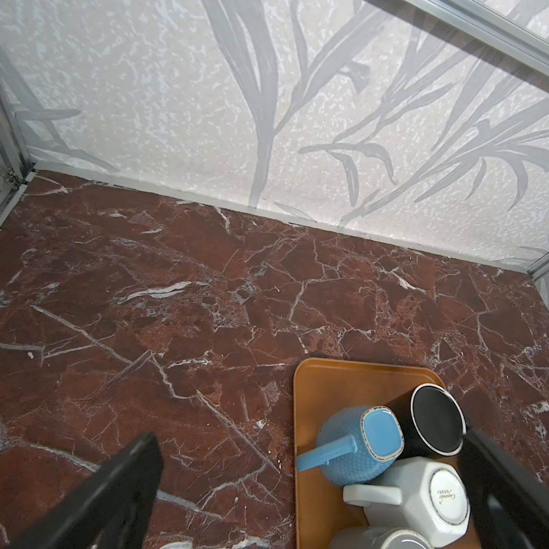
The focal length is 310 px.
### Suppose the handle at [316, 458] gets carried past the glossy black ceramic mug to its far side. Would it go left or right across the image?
Right.

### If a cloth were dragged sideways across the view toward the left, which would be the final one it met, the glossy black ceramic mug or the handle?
The handle.

